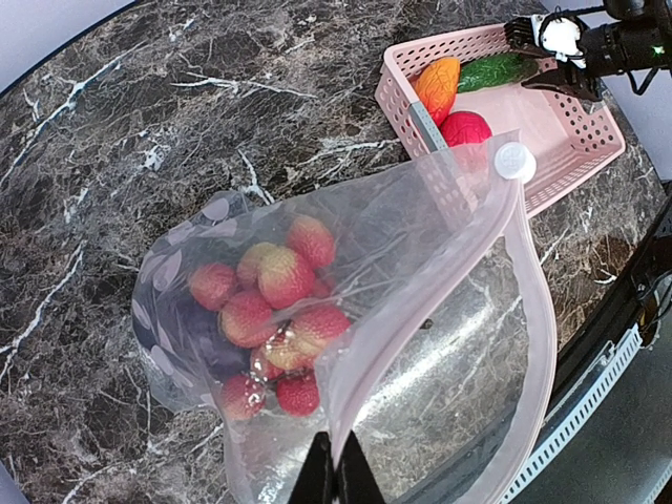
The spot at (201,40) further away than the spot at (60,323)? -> Yes.
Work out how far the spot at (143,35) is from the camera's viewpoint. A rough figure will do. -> Relative to the camera, the spot at (143,35) sits at a depth of 36cm.
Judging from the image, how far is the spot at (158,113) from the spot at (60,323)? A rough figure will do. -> Measured in 3D, the distance from the spot at (158,113) to the spot at (60,323) is 26cm.
